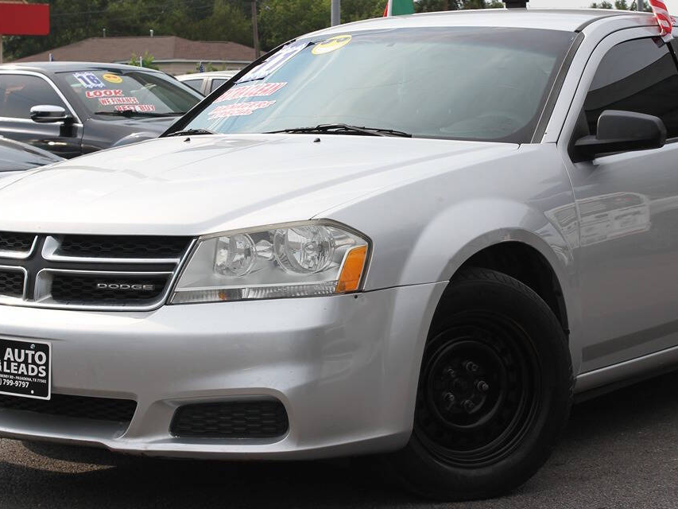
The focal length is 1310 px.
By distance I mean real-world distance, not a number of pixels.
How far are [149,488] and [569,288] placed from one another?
151 cm

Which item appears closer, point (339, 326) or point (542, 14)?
point (339, 326)

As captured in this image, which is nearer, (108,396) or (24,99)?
(108,396)

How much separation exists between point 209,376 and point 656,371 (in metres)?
2.08

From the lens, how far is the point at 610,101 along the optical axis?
4.78m

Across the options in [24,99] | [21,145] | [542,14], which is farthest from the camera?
[24,99]

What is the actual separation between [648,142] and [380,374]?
1428mm

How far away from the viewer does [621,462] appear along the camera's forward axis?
4.47m

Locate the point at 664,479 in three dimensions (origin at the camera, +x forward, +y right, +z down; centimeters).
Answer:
(426, 107, 74)

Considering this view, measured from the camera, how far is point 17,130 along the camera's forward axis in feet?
40.5

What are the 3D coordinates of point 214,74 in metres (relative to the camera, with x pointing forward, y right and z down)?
(18.21, -1.73, -2.50)

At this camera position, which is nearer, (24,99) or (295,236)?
(295,236)

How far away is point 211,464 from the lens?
4.48m

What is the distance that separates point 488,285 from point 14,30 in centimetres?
4363

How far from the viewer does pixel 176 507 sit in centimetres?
400

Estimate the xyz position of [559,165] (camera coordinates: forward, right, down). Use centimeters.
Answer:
(436, 74, -30)

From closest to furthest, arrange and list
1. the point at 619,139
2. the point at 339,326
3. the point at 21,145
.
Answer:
the point at 339,326 < the point at 619,139 < the point at 21,145

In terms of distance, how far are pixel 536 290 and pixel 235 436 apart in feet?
4.06

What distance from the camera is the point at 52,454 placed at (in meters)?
4.67

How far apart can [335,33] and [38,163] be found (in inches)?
168

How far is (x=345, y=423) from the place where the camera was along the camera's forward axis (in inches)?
141

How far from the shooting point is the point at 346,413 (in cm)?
358

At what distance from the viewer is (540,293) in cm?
432
